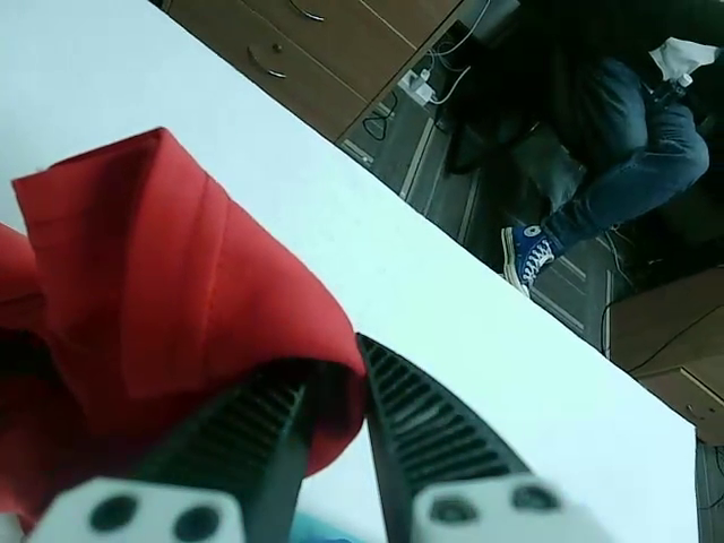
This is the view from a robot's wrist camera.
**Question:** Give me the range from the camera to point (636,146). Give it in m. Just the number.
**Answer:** 1.31

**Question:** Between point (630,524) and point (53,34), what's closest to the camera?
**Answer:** point (53,34)

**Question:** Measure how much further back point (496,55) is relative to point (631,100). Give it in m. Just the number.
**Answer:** 0.45

